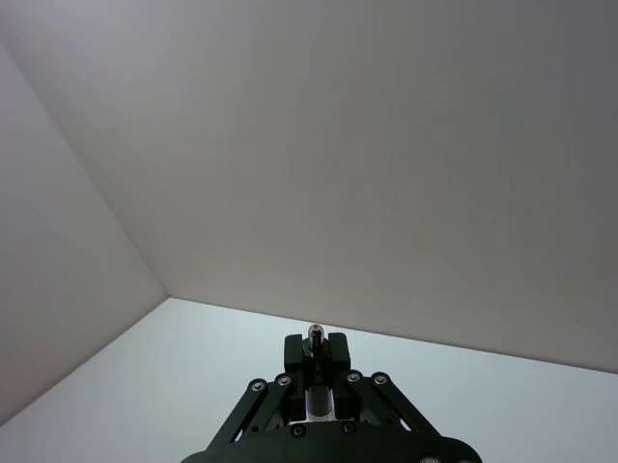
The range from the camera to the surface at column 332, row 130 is 40.5 cm.
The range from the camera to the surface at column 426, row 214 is 39.3 cm.
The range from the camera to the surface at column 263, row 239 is 60.0 cm.
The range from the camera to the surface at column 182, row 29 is 44.3 cm.
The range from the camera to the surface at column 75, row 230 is 74.4 cm.
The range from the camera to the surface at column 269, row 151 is 48.1 cm.
